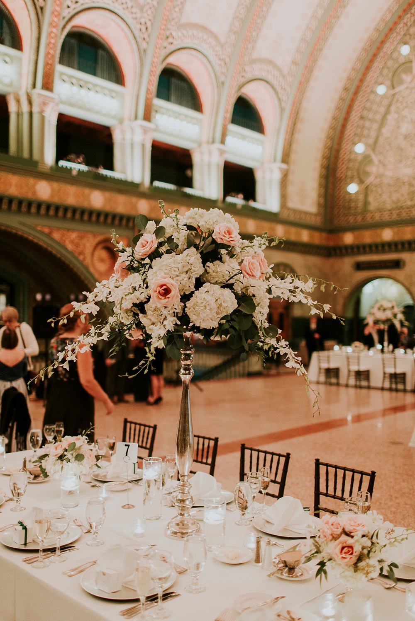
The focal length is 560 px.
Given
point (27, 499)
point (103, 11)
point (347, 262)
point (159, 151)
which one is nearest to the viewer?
point (27, 499)

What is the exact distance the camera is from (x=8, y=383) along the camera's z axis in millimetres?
5098

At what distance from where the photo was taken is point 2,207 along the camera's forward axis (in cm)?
1152

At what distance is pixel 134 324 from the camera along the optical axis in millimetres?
2441

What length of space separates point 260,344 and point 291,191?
16.6 m

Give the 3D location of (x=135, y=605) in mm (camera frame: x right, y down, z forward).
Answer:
(-227, 936, 1771)

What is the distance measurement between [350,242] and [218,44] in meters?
7.90

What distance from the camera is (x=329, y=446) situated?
22.9ft

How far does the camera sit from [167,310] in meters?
2.24

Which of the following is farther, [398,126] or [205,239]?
[398,126]

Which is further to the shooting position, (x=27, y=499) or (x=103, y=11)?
(x=103, y=11)

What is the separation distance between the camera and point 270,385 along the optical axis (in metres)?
13.1

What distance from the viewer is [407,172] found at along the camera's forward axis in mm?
17578

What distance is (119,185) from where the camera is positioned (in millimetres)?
13531

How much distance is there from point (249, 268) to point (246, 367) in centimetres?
1303

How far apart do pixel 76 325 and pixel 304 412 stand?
598cm

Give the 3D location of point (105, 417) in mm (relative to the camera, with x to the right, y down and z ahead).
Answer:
(-1558, 1630, 8508)

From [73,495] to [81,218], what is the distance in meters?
10.9

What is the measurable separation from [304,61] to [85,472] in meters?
16.8

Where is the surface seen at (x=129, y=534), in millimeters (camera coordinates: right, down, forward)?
(-324, 934, 2330)

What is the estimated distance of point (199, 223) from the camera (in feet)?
7.88

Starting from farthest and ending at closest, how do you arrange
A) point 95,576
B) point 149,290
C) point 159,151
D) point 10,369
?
point 159,151 → point 10,369 → point 149,290 → point 95,576

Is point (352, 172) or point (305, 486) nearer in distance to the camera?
point (305, 486)
